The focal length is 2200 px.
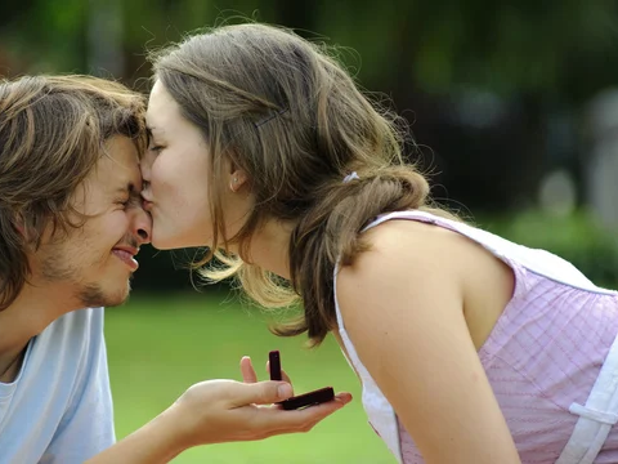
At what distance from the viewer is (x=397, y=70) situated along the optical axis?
103 feet

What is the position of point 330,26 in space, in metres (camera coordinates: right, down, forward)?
(0.27, -2.57, 27.60)

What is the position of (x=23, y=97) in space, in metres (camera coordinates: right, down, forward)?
(-0.85, -0.40, 6.57)

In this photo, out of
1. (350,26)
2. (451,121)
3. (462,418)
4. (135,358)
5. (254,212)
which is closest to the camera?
(462,418)

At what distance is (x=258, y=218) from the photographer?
20.3 ft

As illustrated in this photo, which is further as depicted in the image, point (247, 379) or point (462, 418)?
point (247, 379)

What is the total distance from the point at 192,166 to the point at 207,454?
24.7ft

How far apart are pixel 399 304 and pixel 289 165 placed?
112 centimetres

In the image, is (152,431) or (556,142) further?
(556,142)

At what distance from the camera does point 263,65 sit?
20.2ft

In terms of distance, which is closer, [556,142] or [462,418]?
[462,418]

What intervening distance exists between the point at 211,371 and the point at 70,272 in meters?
12.6

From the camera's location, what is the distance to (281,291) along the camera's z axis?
722cm

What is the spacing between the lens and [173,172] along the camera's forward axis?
623 cm

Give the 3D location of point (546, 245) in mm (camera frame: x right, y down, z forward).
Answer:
(3365, 192, 31218)

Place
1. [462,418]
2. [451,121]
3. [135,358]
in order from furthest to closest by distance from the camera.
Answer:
[451,121]
[135,358]
[462,418]

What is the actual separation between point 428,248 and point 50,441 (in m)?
2.18

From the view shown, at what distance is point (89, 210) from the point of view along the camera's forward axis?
21.3 feet

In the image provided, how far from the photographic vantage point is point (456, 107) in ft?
147

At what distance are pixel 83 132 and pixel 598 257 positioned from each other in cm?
2388

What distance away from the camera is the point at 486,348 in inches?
211

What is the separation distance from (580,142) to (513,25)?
1818 cm

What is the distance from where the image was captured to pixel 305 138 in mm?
6117
